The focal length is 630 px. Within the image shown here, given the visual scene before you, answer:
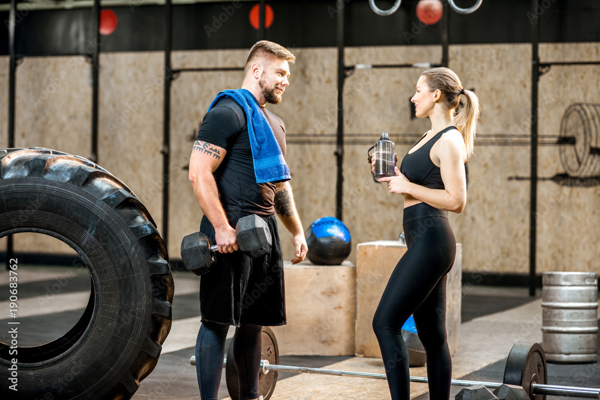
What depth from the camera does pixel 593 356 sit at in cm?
380

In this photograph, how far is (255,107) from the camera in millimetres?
2301

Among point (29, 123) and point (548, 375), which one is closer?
point (548, 375)

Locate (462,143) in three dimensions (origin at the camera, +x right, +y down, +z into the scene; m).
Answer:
(0.57, -0.20, 2.19)

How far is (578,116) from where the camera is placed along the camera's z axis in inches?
271

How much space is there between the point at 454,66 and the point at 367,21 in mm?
1134

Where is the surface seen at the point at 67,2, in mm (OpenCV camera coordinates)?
(-3041, -2590, 8211)

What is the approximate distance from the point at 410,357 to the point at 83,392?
2022 millimetres

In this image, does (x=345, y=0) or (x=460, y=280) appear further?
(x=345, y=0)

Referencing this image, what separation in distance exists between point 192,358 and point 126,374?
622mm

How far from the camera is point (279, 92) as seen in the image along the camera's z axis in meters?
2.39

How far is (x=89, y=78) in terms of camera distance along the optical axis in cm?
809

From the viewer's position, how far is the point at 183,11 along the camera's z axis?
784 centimetres

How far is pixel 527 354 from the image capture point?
98.7 inches

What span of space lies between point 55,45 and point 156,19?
1.46 m

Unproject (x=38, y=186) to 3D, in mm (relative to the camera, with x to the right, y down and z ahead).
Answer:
(-889, -47, 2131)

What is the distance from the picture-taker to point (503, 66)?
7.05m

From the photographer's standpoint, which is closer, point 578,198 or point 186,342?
point 186,342

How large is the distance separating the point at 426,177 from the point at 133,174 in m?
6.33

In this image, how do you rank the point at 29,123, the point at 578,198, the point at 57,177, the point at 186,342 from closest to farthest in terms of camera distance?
1. the point at 57,177
2. the point at 186,342
3. the point at 578,198
4. the point at 29,123

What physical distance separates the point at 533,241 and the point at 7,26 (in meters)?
7.25

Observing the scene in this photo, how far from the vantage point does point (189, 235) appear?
7.15 feet

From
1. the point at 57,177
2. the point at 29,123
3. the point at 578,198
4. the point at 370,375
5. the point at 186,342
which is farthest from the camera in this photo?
the point at 29,123
